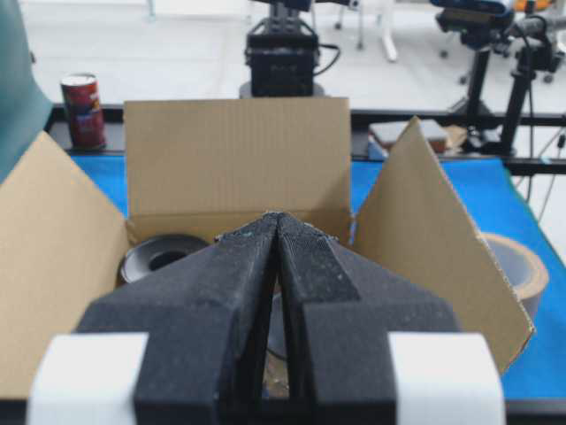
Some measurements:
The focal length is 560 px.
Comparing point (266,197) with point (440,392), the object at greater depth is point (266,197).
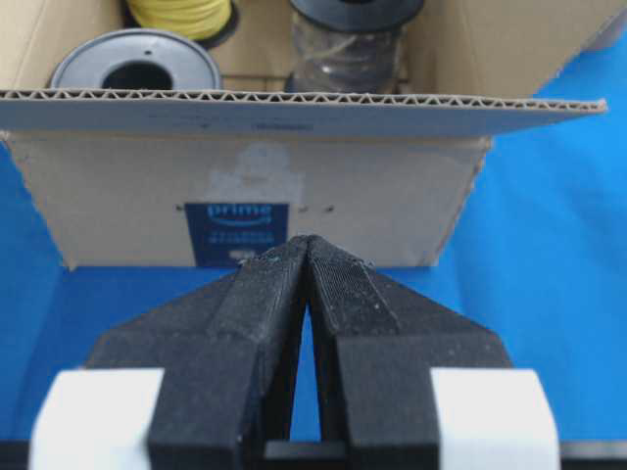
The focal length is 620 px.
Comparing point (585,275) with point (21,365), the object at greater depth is point (585,275).
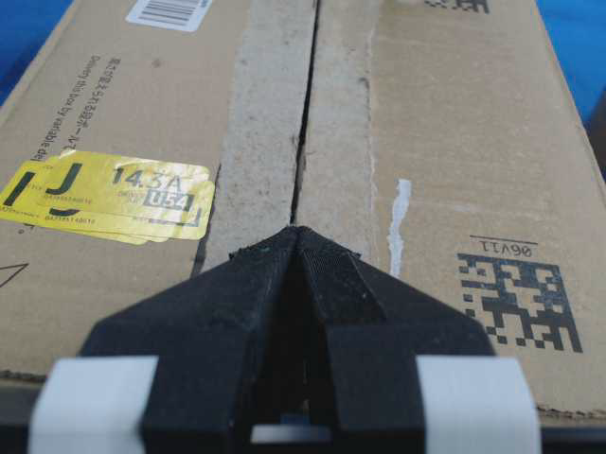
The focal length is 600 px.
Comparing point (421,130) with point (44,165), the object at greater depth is point (421,130).
